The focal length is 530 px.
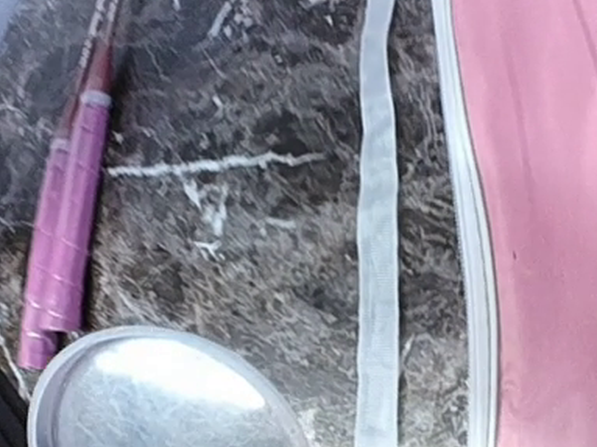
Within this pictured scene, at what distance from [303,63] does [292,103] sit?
2.4 cm

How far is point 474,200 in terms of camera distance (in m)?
0.19

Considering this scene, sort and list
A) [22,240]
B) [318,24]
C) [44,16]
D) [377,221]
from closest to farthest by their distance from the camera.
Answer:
1. [377,221]
2. [318,24]
3. [22,240]
4. [44,16]

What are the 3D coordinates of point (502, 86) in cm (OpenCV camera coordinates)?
(7.9, -5.3, 19.1)

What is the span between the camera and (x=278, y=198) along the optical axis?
0.868ft

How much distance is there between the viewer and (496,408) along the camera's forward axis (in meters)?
0.17

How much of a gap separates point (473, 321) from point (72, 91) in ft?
1.23

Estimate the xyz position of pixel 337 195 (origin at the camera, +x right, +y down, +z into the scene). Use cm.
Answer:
(1.8, -1.3, 24.5)

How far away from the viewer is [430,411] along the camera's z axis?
0.20m

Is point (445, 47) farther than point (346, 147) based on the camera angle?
No

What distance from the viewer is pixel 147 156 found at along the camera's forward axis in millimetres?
333

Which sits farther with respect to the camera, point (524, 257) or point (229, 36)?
point (229, 36)

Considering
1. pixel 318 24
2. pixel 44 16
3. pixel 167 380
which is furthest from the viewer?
pixel 44 16

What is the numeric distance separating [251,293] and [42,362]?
17.7 centimetres

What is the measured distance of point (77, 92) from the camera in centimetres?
38.3

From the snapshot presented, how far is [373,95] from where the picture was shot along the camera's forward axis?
0.24 meters

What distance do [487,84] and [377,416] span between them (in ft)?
0.46

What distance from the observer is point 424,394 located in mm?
202

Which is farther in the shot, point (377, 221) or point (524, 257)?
point (377, 221)

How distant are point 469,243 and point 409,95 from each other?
0.08 meters

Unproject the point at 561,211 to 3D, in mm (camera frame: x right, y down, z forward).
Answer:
(94, -4, 175)

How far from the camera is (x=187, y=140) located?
0.31m

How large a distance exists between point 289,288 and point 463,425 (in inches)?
4.01
